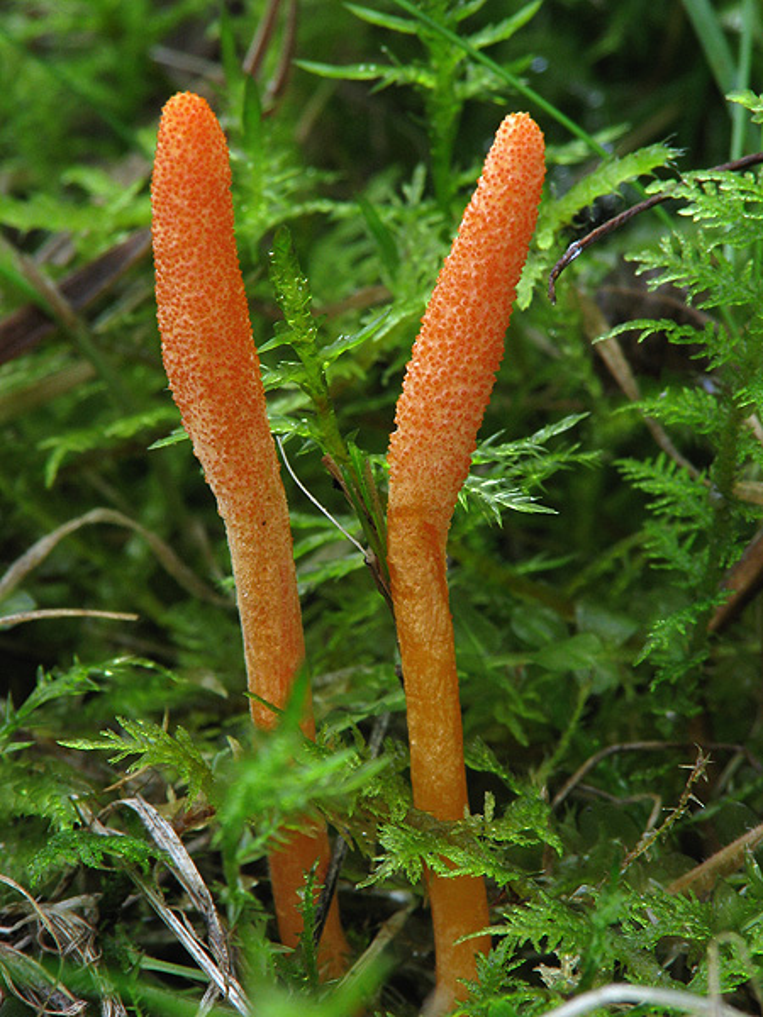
Measured end to end, the cordyceps militaris mushroom at (x=434, y=494) is approximately 0.042 metres.
Seen from the camera, the cordyceps militaris mushroom at (x=434, y=494) lies at a depth of 0.072 metres.
